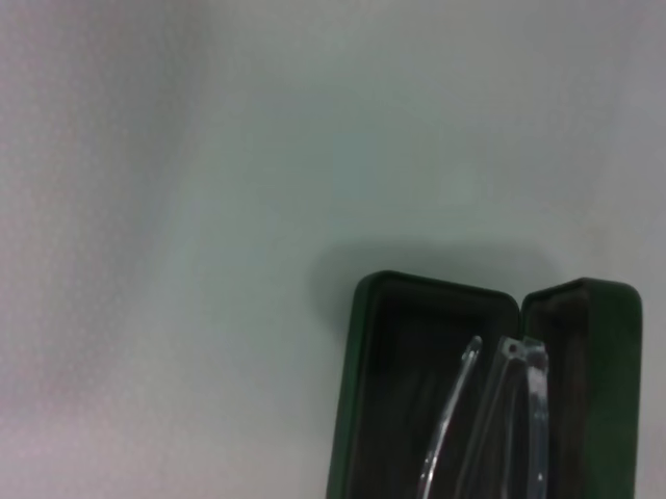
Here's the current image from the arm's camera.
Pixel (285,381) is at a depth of 223 mm.
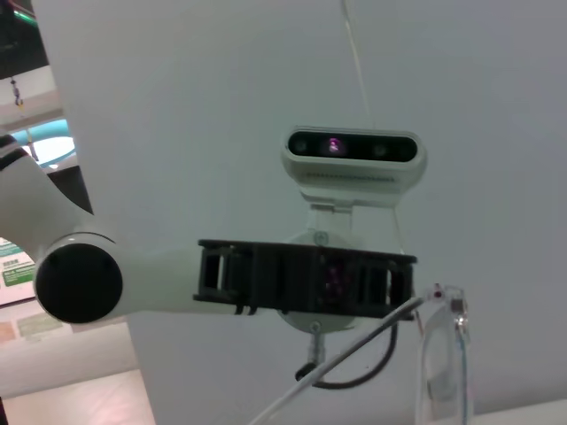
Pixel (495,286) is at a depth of 681 mm.
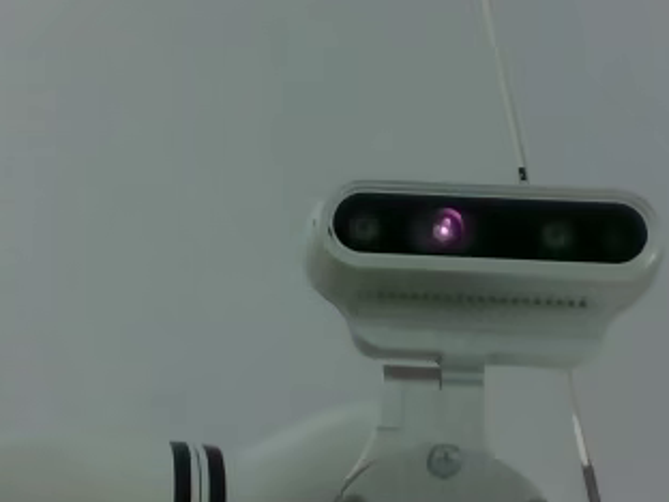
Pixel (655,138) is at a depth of 648 mm.
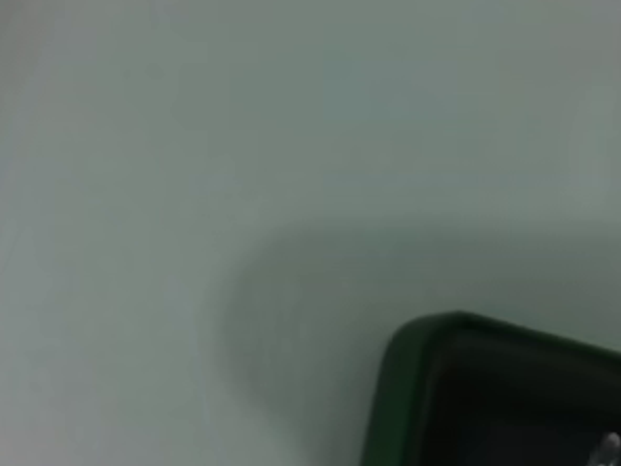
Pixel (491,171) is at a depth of 234 mm.
